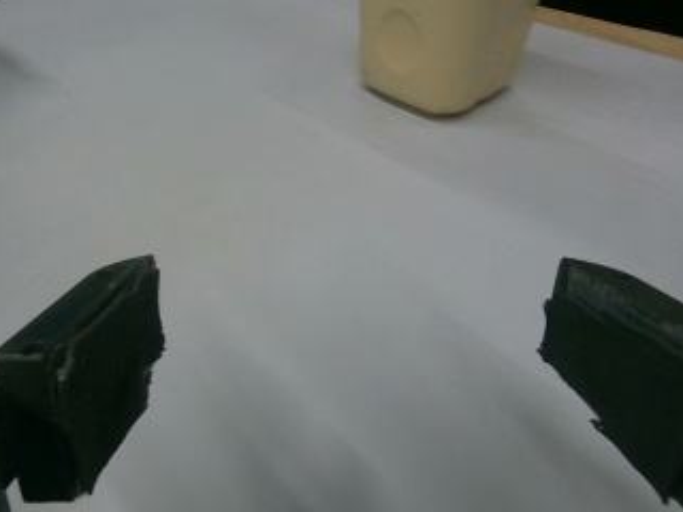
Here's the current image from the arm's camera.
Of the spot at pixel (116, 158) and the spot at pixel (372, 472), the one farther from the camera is the spot at pixel (116, 158).
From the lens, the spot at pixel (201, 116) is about 29 cm away.
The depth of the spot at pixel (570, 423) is 15 cm.
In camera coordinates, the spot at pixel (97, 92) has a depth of 31 cm.
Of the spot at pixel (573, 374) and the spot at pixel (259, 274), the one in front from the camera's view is the spot at pixel (573, 374).
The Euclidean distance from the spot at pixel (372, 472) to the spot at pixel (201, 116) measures 23 cm.
